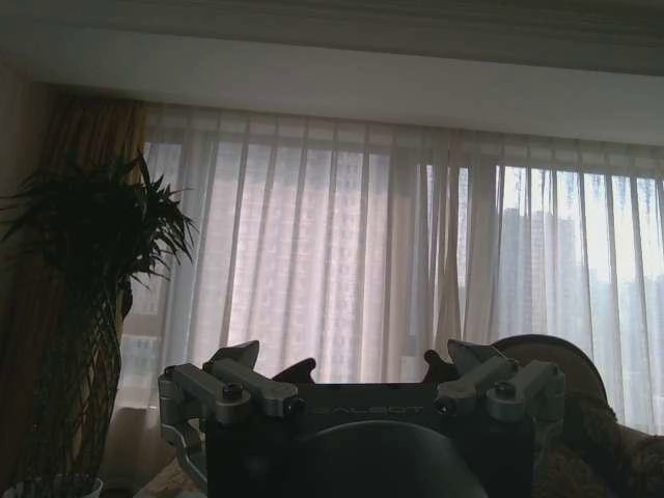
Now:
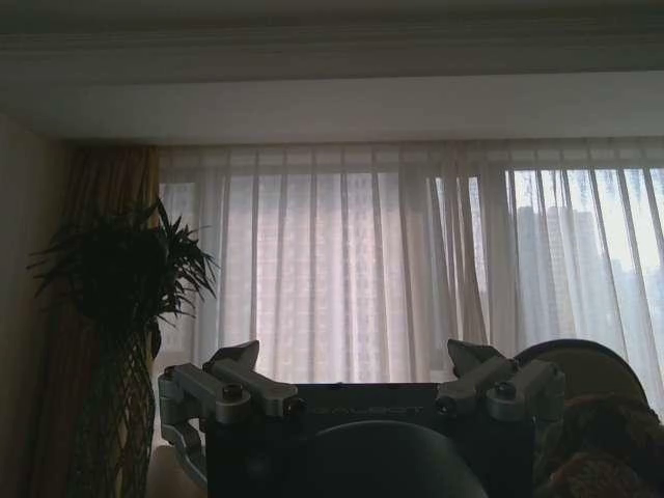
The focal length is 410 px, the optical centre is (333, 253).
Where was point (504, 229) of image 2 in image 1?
[489, 223]
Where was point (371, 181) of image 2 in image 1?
[362, 161]
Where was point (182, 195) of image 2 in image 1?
[167, 156]
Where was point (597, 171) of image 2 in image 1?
[585, 175]
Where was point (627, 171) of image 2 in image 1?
[614, 178]
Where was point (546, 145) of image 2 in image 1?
[539, 144]
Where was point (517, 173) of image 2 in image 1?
[507, 169]
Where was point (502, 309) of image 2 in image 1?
[479, 302]
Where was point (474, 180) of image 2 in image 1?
[465, 171]
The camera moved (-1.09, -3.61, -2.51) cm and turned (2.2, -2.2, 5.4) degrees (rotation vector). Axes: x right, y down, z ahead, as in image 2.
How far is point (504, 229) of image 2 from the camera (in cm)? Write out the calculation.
Match in image 1: (489, 223)
Lens distortion: small
Corrected for the turn = (489, 223) rotated by (-2.2, 2.2, -5.4) degrees = (504, 223)
Shift in y = 223 - 229 = -6 px, too small to triangulate
Depth by eye ~ 259.1 cm
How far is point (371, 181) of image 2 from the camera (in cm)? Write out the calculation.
Match in image 1: (362, 161)
Lens distortion: small
Corrected for the turn = (362, 161) rotated by (-2.2, 2.2, -5.4) degrees = (370, 174)
Shift in y = 174 - 181 = -7 px, too small to triangulate
Depth by eye ~ 263.7 cm
